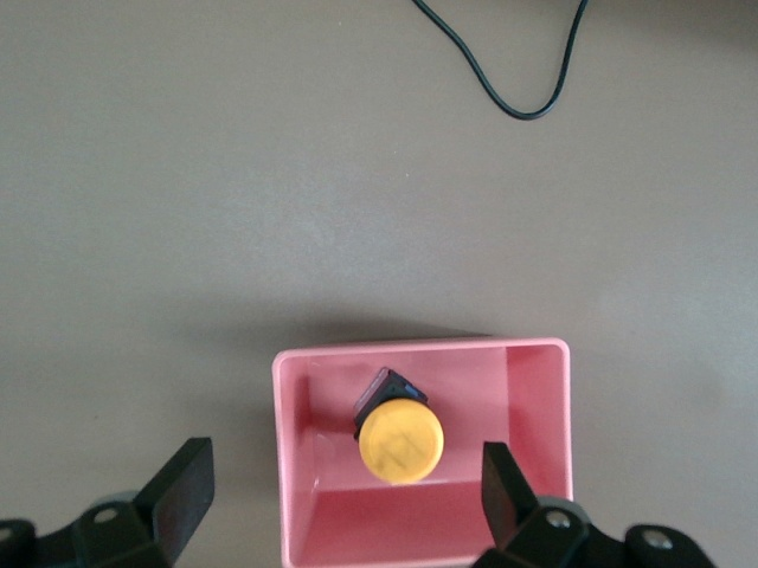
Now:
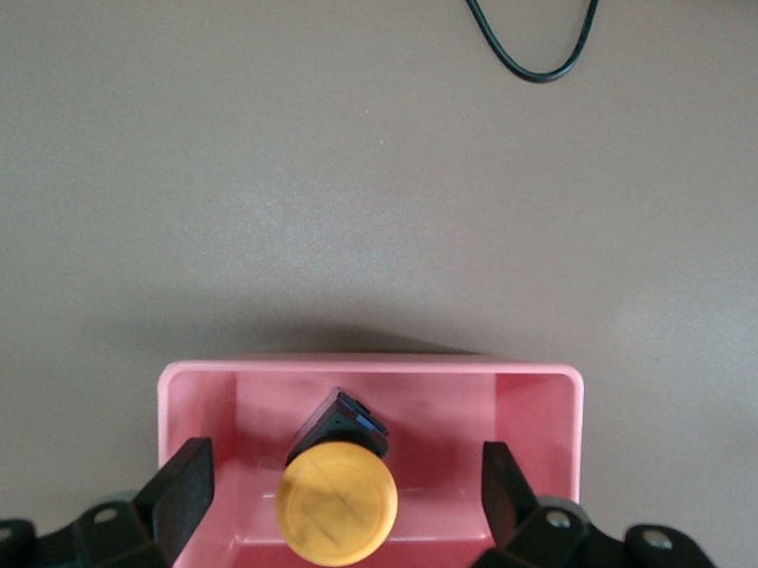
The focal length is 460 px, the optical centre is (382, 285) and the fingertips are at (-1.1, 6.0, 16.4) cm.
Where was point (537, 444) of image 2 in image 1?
[539, 401]
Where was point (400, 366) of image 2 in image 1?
[432, 346]
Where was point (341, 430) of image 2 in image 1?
[396, 395]
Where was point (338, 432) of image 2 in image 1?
[394, 396]
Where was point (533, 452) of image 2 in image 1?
[536, 406]
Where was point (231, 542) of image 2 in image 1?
[312, 489]
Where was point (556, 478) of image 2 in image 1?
[552, 430]
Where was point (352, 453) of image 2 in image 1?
[410, 405]
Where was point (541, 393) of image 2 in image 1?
[540, 360]
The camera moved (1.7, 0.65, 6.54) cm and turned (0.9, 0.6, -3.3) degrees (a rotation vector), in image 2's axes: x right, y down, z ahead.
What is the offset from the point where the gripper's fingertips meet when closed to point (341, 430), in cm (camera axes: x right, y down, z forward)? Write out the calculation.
Match in image 1: (396, 395)
Lens distortion: small
Without the rotation = (396, 395) rotated by (-0.9, -0.6, 3.3) degrees = (385, 403)
Shift in x = 385 − 341 = 44 px
Pixels from centre = 385 − 382 = 3 px
Depth = (focal length × move right − pixels from centre × move ahead) ÷ shift = (460 × 1.7 − 3 × 6.54) ÷ 44 = (782 − 19.62) ÷ 44 = 762.38 ÷ 44 = 17.3 cm
Right of the camera = (x − centre x) × depth ÷ focal length = (341 − 382) × 17.3 ÷ 460 = -1.5 cm
Down from the camera = (y − centre y) × depth ÷ focal length = (430 − 285) × 17.3 ÷ 460 = 5.5 cm
From the fingertips = (right, down, depth) − fingertips = (-1.5, 5.5, 17.3) − (-1.1, 6.0, 16.4) = (-0.4, -0.5, 0.9) cm
Would the fingertips close on that exact spot? maybe
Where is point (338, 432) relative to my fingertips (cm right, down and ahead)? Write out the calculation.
Match in image 1: (394, 396)
Lens distortion: small
Without the rotation = (394, 396) rotated by (-0.9, -0.6, 3.3) degrees = (383, 404)
Shift in x = 383 − 338 = 45 px
Pixels from centre = 383 − 382 = 1 px
Depth = (focal length × move right − pixels from centre × move ahead) ÷ shift = (460 × 1.7 − 1 × 6.54) ÷ 45 = (782 − 6.54) ÷ 45 = 775.46 ÷ 45 = 17.2 cm
Right of the camera = (x − centre x) × depth ÷ focal length = (338 − 382) × 17.2 ÷ 460 = -1.6 cm
Down from the camera = (y − centre y) × depth ÷ focal length = (432 − 285) × 17.2 ÷ 460 = 5.5 cm
From the fingertips = (right, down, depth) − fingertips = (-1.6, 5.5, 17.2) − (-1.1, 6.0, 16.4) = (-0.5, -0.5, 0.8) cm
Would the fingertips close on that exact spot? maybe
